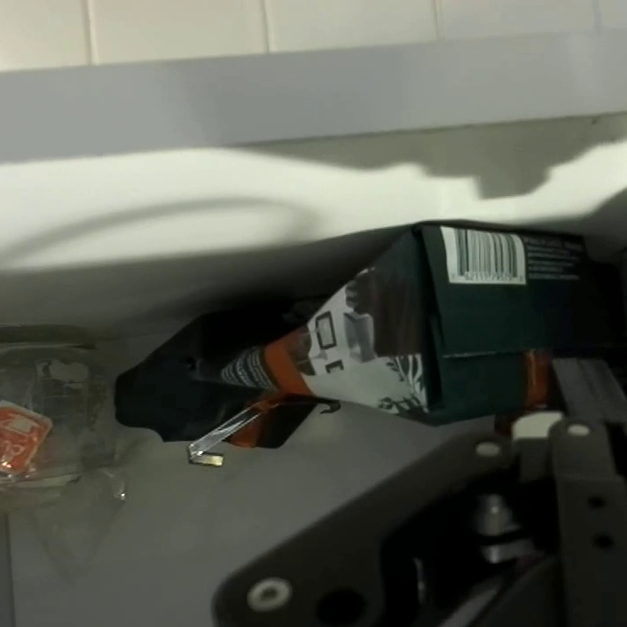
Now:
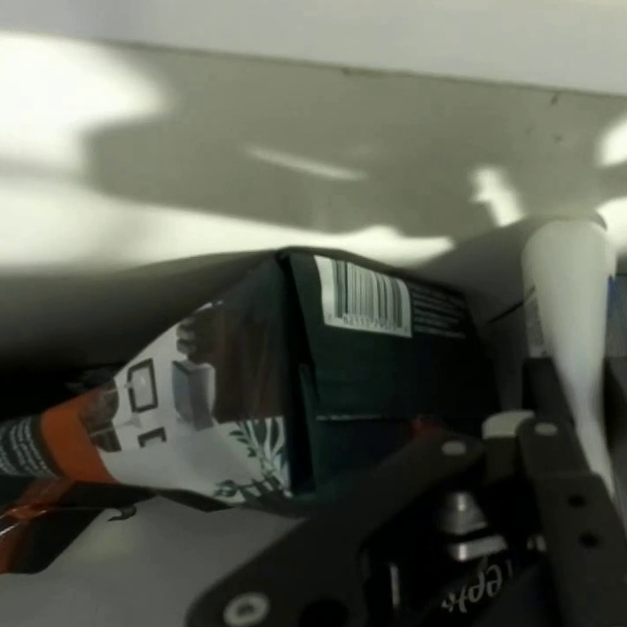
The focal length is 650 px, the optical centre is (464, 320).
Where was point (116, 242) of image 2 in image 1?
[302, 228]
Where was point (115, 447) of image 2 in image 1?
[312, 372]
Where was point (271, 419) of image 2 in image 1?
[412, 355]
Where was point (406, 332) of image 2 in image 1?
[521, 280]
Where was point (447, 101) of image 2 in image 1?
[507, 134]
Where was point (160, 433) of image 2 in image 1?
[339, 363]
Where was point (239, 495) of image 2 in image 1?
[395, 408]
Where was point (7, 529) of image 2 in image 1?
[254, 417]
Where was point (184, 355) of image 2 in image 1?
[351, 308]
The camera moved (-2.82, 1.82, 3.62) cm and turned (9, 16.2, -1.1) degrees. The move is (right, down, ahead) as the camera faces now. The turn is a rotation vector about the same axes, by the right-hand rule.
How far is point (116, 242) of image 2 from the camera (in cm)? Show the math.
Match in image 1: (302, 228)
Lens distortion: small
Corrected for the turn = (302, 228) rotated by (-9, -16.2, 1.1) degrees = (90, 321)
Disparity in y = 321 - 242 = 79 px
Pixels from centre = 321 - 320 = 1 px
Depth = (focal length × move down - pixels from centre × move ahead) / disparity = (650 × 1.82 - 1 × 3.62) / 79 = (1183 - 3.62) / 79 = 1179.38 / 79 = 14.9 cm
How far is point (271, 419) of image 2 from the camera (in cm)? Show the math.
Match in image 1: (412, 355)
Lens distortion: small
Corrected for the turn = (412, 355) rotated by (-9, -16.2, 1.1) degrees = (212, 463)
Disparity in x = 212 - 271 = -59 px
Pixels from centre = 212 - 464 = -252 px
Depth = (focal length × move right - pixels from centre × move ahead) / disparity = (650 × (-2.82) - (-252) × 3.62) / (-59) = (-1833 - (-912.24)) / (-59) = -920.76 / (-59) = 15.6 cm
